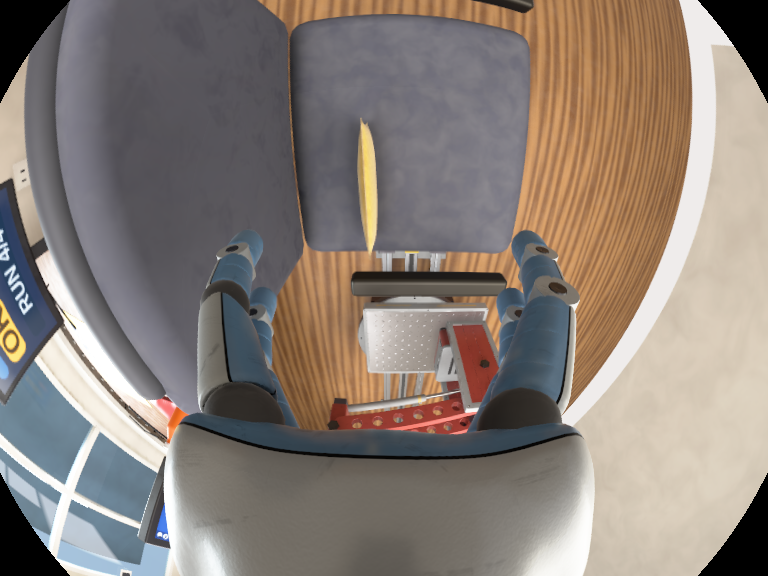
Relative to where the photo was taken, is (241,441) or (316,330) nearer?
(241,441)

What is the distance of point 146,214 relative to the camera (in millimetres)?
128

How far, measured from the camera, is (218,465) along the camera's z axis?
1.00 inches

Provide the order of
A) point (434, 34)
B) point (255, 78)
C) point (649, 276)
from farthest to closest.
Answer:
point (649, 276) > point (434, 34) > point (255, 78)

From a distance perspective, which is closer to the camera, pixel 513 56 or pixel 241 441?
pixel 241 441

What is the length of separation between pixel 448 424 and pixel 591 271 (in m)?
1.197

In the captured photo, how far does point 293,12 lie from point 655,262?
253.1 cm

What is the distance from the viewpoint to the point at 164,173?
0.455 ft

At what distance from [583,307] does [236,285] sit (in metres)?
1.827

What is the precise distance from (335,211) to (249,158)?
25.1 centimetres

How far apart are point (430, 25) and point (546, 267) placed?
1.704 ft

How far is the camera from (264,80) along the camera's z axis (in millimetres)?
259

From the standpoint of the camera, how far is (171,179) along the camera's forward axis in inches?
5.85

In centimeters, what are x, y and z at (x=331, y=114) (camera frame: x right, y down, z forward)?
(-9.9, -32.6, 40.0)

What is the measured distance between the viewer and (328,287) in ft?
4.131

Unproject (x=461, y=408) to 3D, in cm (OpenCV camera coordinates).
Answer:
(24.3, 37.8, 72.0)

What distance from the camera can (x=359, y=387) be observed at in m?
1.735

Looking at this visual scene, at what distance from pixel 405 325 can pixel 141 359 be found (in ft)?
3.028

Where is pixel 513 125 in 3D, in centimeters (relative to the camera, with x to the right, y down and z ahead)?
(25.8, -32.3, 39.4)

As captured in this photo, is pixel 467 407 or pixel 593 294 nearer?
pixel 467 407

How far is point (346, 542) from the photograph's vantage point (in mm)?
18

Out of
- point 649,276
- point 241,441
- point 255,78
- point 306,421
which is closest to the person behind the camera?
point 241,441

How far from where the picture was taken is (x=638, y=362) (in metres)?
1.571
